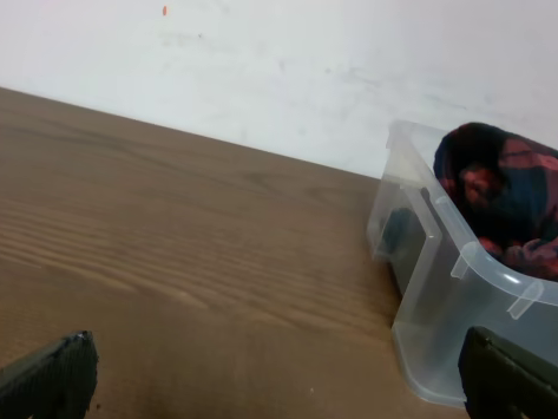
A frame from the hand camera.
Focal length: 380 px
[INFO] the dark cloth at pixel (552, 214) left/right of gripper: right
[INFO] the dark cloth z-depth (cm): 23.7
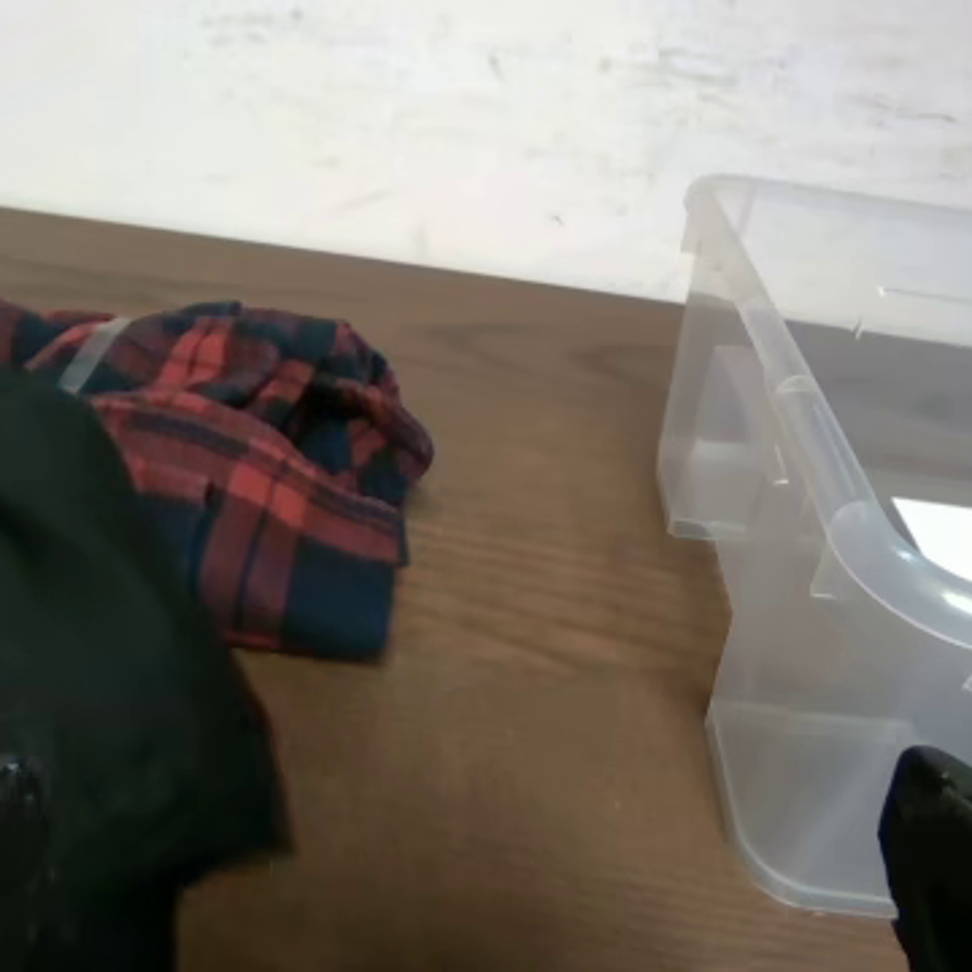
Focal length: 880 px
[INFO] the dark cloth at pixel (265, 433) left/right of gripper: left
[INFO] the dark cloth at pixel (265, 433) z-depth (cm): 31.2
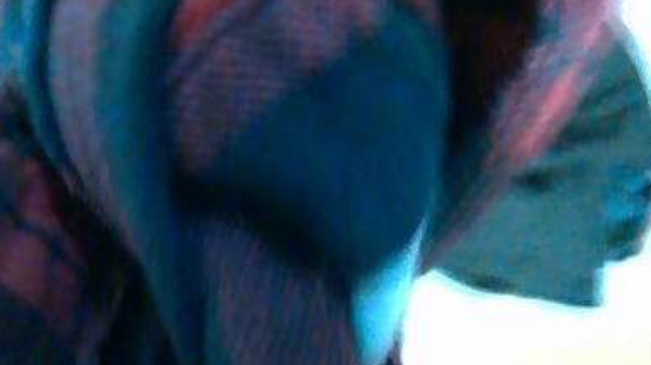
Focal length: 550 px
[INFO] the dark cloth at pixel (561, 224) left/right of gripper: right
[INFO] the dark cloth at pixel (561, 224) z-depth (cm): 30.6
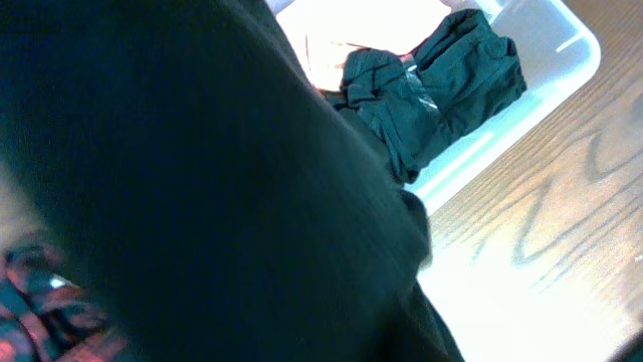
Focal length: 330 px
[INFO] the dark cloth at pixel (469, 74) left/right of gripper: right
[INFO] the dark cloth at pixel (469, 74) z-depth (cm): 31.6
